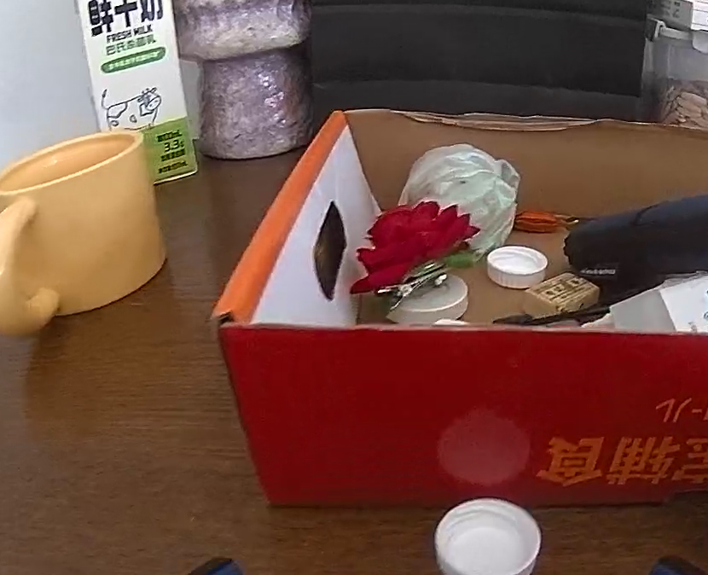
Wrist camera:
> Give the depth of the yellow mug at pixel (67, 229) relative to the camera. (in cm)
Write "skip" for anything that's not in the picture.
30.6
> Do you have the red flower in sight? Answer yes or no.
Yes
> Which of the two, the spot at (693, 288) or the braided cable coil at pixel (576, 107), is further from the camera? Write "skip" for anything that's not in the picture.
skip
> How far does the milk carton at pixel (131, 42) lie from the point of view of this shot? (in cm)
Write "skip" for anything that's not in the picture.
45.0
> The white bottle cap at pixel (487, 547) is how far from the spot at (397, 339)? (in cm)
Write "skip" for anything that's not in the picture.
6.6
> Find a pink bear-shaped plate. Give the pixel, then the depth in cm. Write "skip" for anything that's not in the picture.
skip
